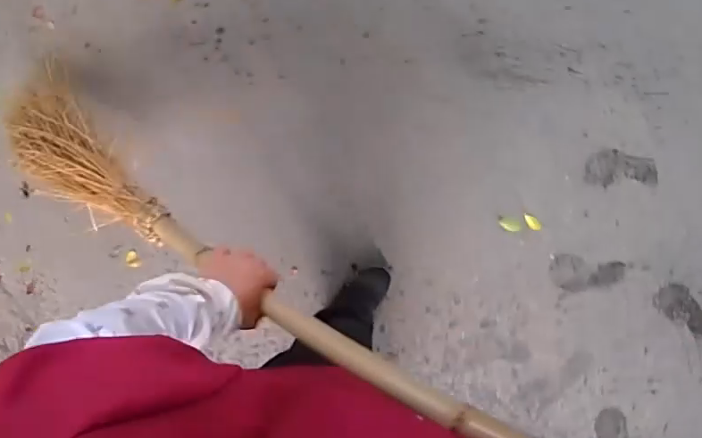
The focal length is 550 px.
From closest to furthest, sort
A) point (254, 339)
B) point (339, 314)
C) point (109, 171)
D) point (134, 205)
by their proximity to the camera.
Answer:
point (134, 205) < point (109, 171) < point (339, 314) < point (254, 339)

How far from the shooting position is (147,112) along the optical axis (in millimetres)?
1355

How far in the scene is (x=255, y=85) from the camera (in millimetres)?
1360

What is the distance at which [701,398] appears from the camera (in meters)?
1.29

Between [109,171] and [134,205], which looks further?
[109,171]

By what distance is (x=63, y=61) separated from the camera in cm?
135.9

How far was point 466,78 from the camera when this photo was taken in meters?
1.34

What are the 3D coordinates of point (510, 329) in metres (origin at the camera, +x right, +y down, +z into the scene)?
(0.396, 0.280, 1.321)

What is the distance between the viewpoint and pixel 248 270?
61.8 cm

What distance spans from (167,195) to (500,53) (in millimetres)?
924

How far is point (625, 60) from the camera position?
1311mm

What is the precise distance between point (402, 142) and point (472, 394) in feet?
2.17

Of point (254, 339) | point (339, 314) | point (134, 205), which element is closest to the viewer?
point (134, 205)

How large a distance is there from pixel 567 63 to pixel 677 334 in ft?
2.62

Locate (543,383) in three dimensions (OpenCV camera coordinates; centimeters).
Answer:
(49.6, 43.4, 132.5)

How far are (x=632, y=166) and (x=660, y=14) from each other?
1.458 feet

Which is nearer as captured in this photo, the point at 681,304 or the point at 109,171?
the point at 109,171

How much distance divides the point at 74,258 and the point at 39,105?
1.462 ft

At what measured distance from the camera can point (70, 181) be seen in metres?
1.01

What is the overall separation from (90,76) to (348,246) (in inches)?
33.05

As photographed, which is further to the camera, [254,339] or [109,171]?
[254,339]

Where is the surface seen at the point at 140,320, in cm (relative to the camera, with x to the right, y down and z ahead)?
(-17.8, 8.8, 43.9)

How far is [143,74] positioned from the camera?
136.3 centimetres
